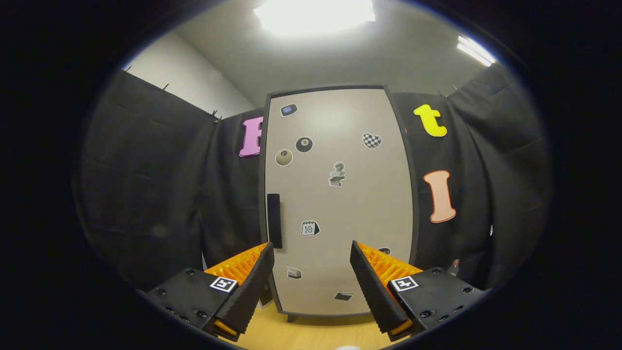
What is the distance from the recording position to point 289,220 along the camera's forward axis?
13.90 inches

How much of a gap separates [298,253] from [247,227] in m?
0.61

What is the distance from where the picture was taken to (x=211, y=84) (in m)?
1.50

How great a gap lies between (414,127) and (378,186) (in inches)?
29.64

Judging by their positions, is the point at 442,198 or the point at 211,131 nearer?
the point at 442,198

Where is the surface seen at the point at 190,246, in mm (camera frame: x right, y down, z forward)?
(-852, 553, 765)

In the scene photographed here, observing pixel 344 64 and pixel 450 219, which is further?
pixel 344 64

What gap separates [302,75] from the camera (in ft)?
6.08

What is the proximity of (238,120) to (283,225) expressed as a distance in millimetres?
1112

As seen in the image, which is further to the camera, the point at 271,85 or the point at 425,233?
the point at 271,85

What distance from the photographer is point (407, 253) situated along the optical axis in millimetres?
283

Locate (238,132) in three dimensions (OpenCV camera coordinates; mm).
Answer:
(-533, -360, 1050)

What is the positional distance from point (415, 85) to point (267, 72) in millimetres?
2083

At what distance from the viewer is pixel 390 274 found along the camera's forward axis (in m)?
0.08

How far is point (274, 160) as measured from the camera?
393mm

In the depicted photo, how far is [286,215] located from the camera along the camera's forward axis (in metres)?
0.36

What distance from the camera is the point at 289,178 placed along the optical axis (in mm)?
375
